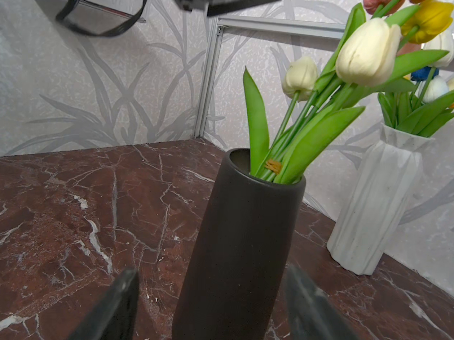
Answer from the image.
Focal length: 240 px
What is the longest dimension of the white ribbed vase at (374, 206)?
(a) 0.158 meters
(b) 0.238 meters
b
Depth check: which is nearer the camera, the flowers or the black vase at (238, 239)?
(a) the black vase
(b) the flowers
b
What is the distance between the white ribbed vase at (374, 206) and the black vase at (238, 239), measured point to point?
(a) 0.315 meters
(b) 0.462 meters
a
